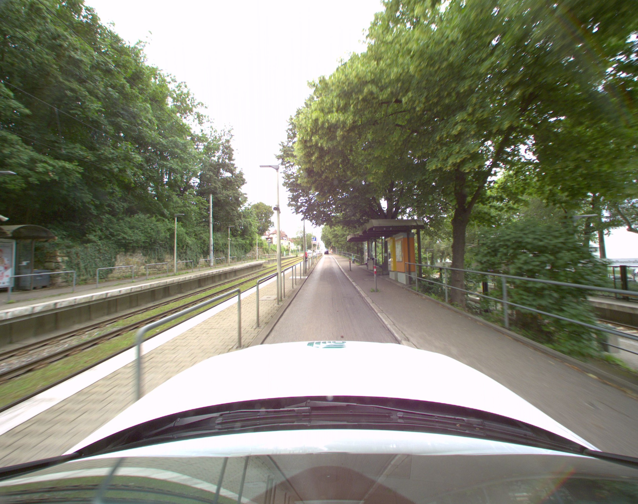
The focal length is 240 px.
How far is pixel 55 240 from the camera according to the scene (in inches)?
412

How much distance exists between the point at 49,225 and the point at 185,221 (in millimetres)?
9111

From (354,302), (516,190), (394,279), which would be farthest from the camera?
(394,279)

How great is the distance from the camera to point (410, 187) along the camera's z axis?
7.72 m

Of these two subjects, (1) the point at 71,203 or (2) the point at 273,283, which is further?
(1) the point at 71,203

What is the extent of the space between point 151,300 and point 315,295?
10.6m

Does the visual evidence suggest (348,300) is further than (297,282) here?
No

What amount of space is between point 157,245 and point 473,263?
796 inches

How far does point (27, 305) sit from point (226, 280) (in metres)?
14.6

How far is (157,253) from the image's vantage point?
1809 centimetres

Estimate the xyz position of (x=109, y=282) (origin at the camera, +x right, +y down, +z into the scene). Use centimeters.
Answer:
(-1180, 176, 1316)

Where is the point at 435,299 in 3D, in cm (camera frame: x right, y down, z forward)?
(303, 132, 644)

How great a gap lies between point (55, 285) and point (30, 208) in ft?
11.7

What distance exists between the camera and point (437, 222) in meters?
13.8

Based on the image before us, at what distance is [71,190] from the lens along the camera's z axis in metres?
11.2

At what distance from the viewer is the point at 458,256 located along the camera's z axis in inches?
272

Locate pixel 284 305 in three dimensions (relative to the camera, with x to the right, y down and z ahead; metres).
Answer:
(-1.07, 1.49, 6.55)

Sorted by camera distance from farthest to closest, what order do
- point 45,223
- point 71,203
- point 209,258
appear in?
point 209,258 > point 45,223 > point 71,203

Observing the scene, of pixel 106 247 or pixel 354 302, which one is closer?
pixel 354 302

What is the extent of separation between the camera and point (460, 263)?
687 centimetres

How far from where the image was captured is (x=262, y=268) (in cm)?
3533

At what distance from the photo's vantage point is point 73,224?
517 inches

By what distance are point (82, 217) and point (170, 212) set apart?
6.64 metres
